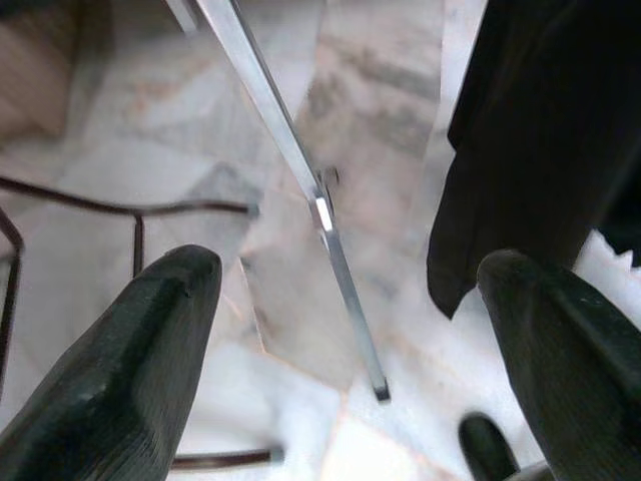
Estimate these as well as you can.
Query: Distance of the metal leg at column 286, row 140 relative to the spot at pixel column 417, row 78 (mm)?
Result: 637 millimetres
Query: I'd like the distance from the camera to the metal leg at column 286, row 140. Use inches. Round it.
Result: 14 inches
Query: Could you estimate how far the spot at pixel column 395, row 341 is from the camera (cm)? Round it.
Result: 70 centimetres
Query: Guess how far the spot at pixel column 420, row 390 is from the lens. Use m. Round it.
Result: 0.66 metres
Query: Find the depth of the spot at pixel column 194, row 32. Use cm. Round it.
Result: 107 centimetres
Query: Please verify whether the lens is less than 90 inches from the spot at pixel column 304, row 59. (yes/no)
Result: yes
